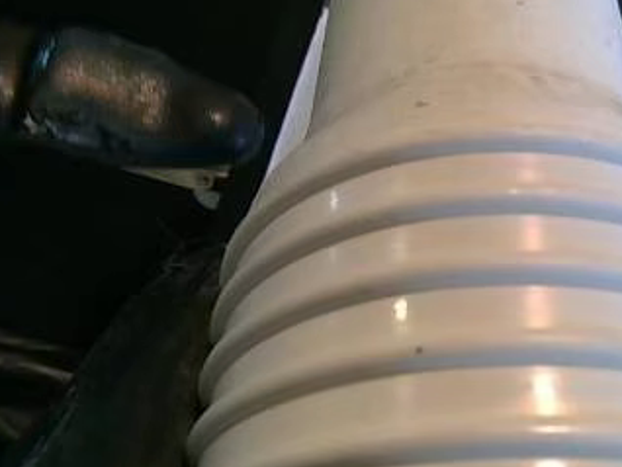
Operator: What depth does the camera see the point at column 613, row 51 at? Answer in cm. Digits only.
Robot: 7.1
Operator: From the camera, how far is the ribbed collar at column 489, row 378? Answer in cm. Digits only.
Robot: 5.4
Operator: Please tell me the depth of the point at column 450, row 77 as seen from the camera. Answer in cm. Digits only.
Robot: 6.5
Operator: How far back from the lens is the point at column 484, row 434? Answer in cm. Digits only.
Robot: 5.3
